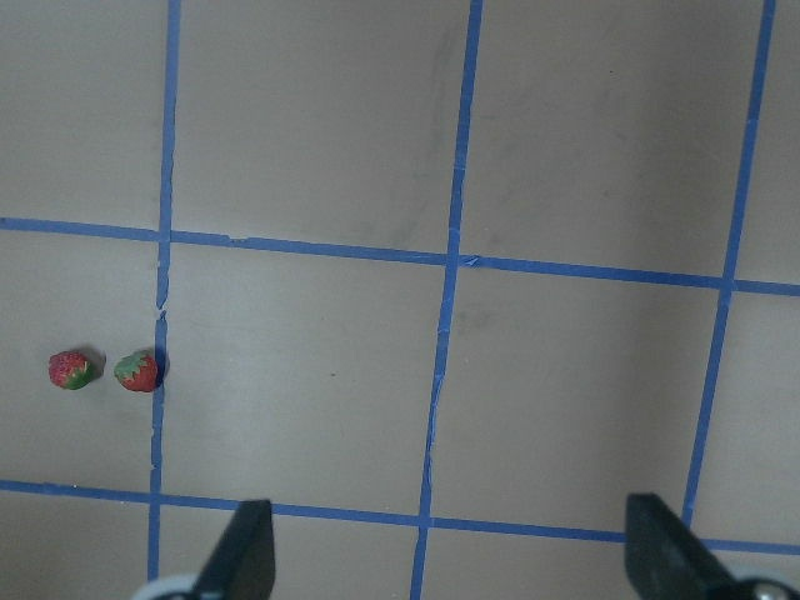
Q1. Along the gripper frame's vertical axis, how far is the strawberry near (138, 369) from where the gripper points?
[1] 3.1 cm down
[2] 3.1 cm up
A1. 1

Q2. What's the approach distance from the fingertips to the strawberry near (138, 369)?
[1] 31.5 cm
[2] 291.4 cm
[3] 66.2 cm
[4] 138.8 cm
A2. 1

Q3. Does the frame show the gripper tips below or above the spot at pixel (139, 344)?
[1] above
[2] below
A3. 2

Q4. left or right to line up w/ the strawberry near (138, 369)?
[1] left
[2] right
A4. 1

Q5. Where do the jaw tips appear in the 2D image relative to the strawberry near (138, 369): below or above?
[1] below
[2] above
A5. 1

